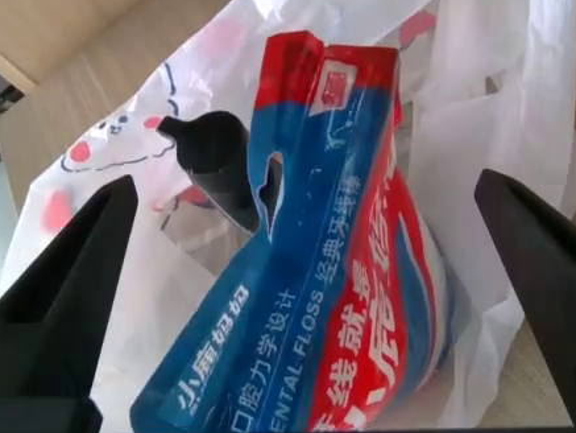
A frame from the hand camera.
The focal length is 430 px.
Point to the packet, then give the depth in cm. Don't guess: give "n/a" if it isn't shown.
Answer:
(338, 238), 13.0 cm
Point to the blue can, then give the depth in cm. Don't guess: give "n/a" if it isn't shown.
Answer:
n/a
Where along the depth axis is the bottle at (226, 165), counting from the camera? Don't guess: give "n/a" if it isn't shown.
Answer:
18.1 cm.
